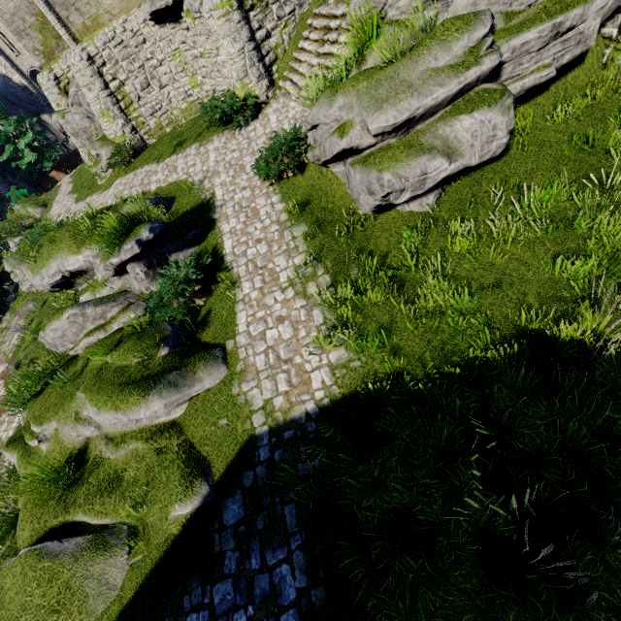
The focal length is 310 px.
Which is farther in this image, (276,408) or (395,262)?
(395,262)

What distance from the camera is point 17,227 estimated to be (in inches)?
779

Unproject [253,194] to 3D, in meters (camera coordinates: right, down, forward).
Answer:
(-1.78, -3.63, 9.73)

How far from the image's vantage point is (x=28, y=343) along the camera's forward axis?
14539 mm

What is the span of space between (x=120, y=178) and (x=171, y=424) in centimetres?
1413

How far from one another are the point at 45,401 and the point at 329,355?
286 inches

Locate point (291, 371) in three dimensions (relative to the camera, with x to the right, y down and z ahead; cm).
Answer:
(-37, 118, 602)

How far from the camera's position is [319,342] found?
5957 mm

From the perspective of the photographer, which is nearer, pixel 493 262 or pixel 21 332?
pixel 493 262

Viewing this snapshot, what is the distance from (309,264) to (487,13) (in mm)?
5960

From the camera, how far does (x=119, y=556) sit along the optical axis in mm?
4984

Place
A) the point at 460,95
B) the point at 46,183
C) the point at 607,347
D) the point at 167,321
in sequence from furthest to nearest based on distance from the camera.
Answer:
the point at 46,183 > the point at 167,321 > the point at 460,95 > the point at 607,347

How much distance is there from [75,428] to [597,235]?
1058 cm

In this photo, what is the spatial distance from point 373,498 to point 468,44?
26.1 feet

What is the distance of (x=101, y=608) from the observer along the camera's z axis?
16.2 ft

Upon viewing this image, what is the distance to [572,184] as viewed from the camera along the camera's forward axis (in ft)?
19.6

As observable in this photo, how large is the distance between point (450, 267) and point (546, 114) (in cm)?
493

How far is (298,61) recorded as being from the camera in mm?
11977

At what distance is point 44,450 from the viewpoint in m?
6.96

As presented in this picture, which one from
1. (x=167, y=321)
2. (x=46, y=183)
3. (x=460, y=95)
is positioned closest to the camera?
(x=460, y=95)

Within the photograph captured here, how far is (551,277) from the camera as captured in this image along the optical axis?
529cm

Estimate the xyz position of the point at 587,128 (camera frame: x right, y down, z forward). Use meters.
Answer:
(6.05, -3.98, 6.79)

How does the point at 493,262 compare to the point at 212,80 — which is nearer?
the point at 493,262
